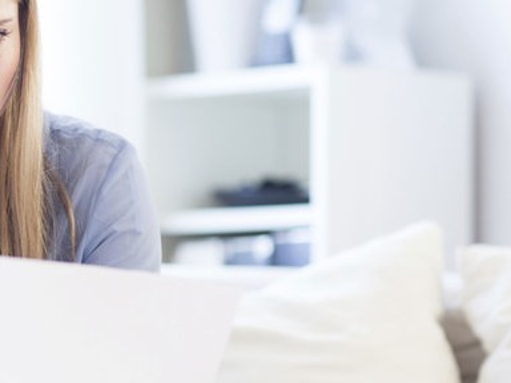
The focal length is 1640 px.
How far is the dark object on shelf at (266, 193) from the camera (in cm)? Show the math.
Edge pixels: (211, 194), (307, 190)
True span: about 22.5 cm
Apparent span = sqrt((307 - 211)^2 + (194 - 190)^2) = 96 px
Depth = focal length * true span / apparent span = 1640 * 22.5 / 96 = 384.4 cm
